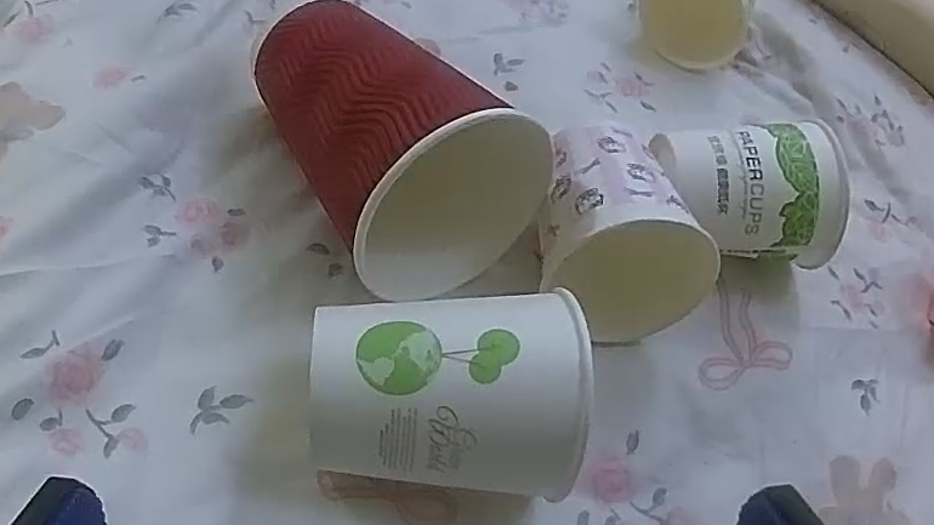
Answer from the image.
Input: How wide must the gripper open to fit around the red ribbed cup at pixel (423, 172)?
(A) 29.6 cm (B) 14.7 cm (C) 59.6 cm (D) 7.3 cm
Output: D
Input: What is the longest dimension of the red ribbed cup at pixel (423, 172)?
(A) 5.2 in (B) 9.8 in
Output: A
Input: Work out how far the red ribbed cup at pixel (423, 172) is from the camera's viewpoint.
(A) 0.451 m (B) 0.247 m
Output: B
